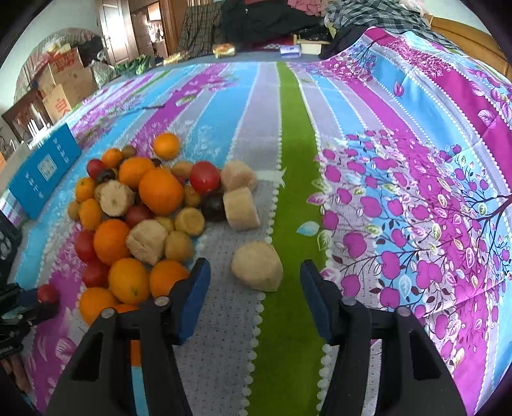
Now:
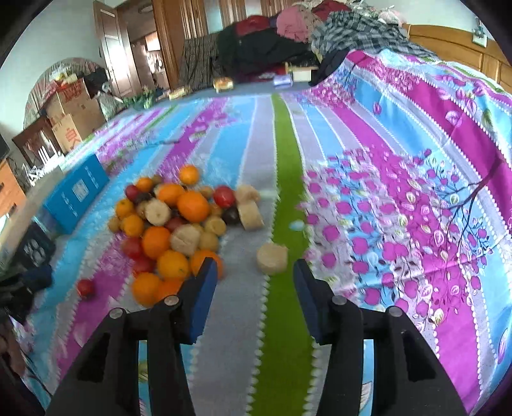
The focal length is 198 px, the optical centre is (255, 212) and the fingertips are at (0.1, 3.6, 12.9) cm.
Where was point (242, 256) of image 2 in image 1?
[225, 268]
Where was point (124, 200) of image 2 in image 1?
[85, 179]
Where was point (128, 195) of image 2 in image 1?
[90, 172]
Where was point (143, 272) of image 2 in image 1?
[93, 282]
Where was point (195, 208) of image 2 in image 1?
[160, 193]
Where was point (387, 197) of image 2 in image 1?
[418, 196]
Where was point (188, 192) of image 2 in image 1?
[158, 169]
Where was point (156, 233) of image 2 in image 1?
[109, 228]
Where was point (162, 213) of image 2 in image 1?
[119, 200]
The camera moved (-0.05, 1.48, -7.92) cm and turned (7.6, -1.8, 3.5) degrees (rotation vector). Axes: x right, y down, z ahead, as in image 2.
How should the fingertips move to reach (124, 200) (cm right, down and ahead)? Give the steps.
Match in image 1: (85, 179)
Lens distortion: too large to triangulate
Estimated depth ≈ 26.6 cm
Right of the camera ≈ -21.0 cm
Down from the camera ≈ -2.0 cm
From the fingertips = (right, down, depth) - fingertips = (-21.0, -2.0, 26.6) - (0.1, 3.6, 12.9) = (-21.1, -5.6, 13.7) cm
Would the fingertips close on that exact spot? no
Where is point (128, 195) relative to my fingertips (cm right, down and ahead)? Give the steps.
Match in image 1: (90, 172)
Lens distortion: too large to triangulate
Estimated depth ≈ 27.1 cm
Right of the camera ≈ -20.6 cm
Down from the camera ≈ -2.9 cm
From the fingertips = (right, down, depth) - fingertips = (-20.6, -2.9, 27.1) - (0.1, 3.6, 12.9) = (-20.7, -6.5, 14.2) cm
Would the fingertips close on that exact spot? no
